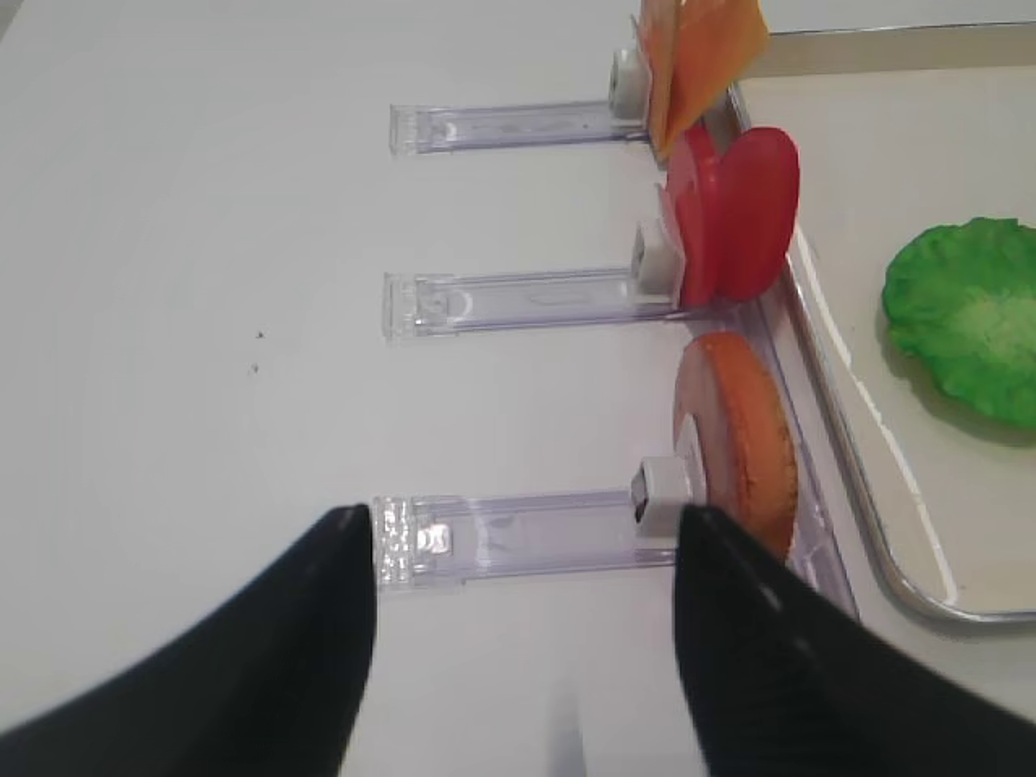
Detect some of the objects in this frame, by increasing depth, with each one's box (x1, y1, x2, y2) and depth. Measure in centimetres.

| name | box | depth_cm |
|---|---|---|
| brown toy patty | [673, 332, 798, 560] | 25.6 |
| red toy tomato slice | [717, 128, 800, 301] | 32.4 |
| clear plastic rail | [372, 490, 675, 589] | 32.6 |
| red toy tomato slice | [665, 123, 722, 308] | 33.9 |
| green toy lettuce | [882, 219, 1036, 429] | 37.0 |
| clear plastic rail | [382, 267, 715, 340] | 40.2 |
| orange toy cheese slice | [638, 0, 769, 160] | 43.7 |
| metal-rimmed beige tray | [728, 24, 1036, 623] | 46.3 |
| clear plastic rail | [390, 100, 648, 155] | 48.3 |

